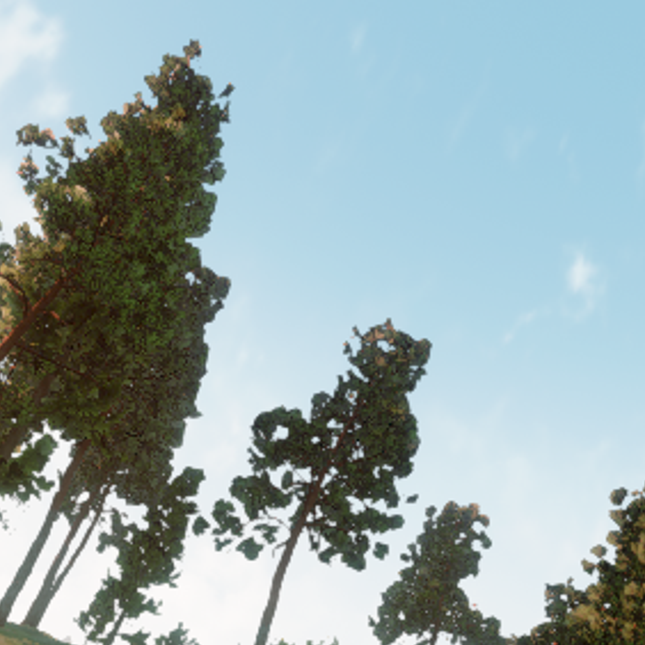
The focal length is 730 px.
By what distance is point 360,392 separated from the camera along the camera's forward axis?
58.6 meters

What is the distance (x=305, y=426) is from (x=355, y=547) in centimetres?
1026

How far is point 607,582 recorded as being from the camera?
4832 centimetres

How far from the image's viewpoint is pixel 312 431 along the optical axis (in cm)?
5292

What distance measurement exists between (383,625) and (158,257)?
1490 inches

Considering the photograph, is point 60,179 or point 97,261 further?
point 60,179

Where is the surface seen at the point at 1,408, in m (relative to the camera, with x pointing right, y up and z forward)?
(-25.60, -6.81, 54.38)

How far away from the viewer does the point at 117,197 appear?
2046 inches

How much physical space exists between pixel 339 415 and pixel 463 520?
20607 millimetres

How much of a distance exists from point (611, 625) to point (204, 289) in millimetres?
40440

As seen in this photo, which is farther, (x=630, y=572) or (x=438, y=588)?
(x=438, y=588)

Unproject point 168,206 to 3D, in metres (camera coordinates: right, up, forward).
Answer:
(-11.62, 8.27, 53.63)

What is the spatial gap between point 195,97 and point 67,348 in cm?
2231

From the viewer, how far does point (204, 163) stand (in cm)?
5699

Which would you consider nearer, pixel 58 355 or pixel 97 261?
pixel 97 261

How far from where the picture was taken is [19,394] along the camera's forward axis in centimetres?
5030

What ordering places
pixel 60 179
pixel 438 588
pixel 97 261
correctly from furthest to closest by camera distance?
pixel 438 588 → pixel 60 179 → pixel 97 261

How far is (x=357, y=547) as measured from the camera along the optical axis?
2115 inches

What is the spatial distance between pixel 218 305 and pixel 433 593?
1263 inches

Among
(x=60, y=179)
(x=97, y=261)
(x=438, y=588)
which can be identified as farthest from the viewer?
(x=438, y=588)

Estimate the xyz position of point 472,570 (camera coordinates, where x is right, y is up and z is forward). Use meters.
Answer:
(13.44, -23.35, 69.01)

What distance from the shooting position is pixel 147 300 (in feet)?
164

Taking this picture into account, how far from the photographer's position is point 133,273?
46029 mm
